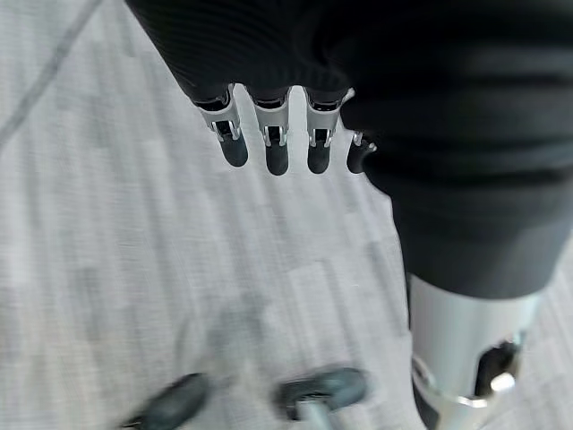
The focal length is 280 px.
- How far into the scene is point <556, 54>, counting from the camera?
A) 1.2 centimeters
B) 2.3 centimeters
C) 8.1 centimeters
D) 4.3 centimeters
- D
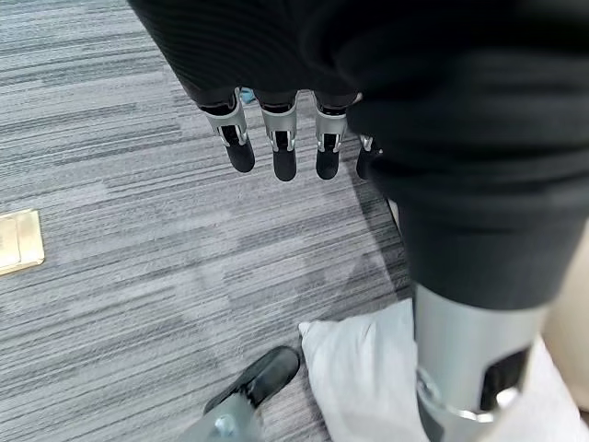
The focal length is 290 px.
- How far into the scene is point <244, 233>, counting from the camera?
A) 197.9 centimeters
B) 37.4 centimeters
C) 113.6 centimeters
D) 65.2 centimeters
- D
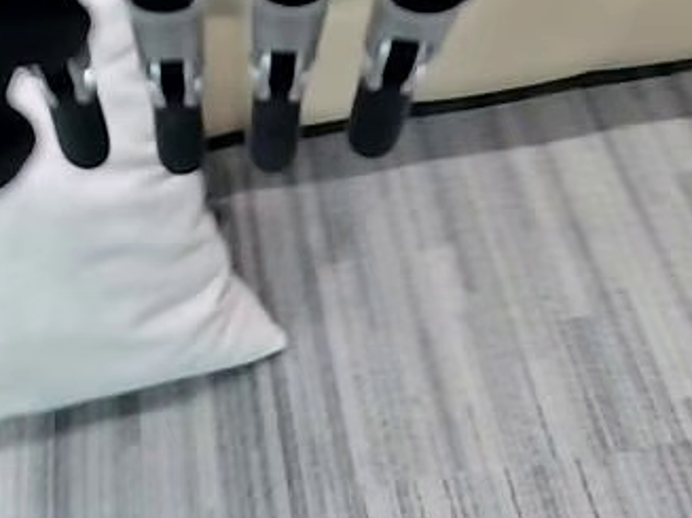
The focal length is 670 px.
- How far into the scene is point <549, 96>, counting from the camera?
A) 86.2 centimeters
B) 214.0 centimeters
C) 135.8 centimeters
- A
